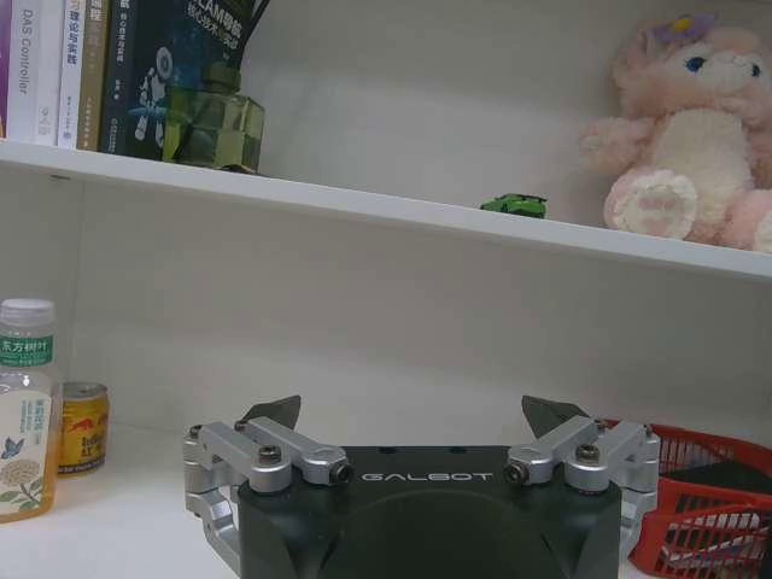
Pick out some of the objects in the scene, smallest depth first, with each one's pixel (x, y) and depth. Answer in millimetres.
green toy car: [532, 206]; 371 mm
book: [92, 40]; 374 mm
plastic tea bottle: [30, 385]; 376 mm
book: [65, 111]; 381 mm
book: [35, 47]; 383 mm
book: [155, 45]; 399 mm
red plastic basket: [695, 530]; 423 mm
pink plush toy: [689, 153]; 429 mm
green glass bottle: [218, 127]; 433 mm
yellow drink can: [86, 405]; 455 mm

